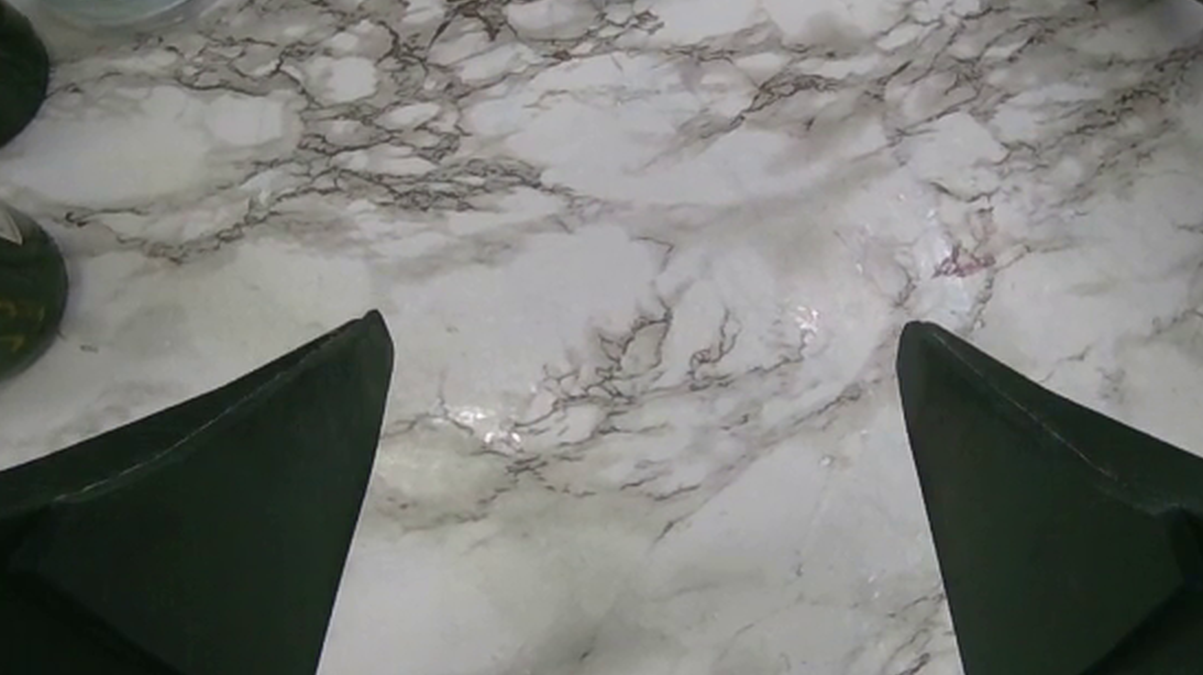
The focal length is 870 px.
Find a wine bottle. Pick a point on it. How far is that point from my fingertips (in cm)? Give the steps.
Where the fingertips would meet: at (643, 342), depth ≈ 14.9 cm
Wine bottle: at (18, 264), depth ≈ 29.7 cm
Forward = object depth - fingertip depth = 29.7 - 14.9 = 14.8 cm
Right of the fingertips ≈ -22.5 cm
Down from the fingertips ≈ -0.8 cm
Straight-line distance = √(forward² + right² + down²) = √(14.8² + (-22.5)² + (-0.8)²) = 26.9 cm
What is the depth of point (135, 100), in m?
0.357
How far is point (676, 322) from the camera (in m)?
0.349
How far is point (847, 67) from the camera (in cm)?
39.0
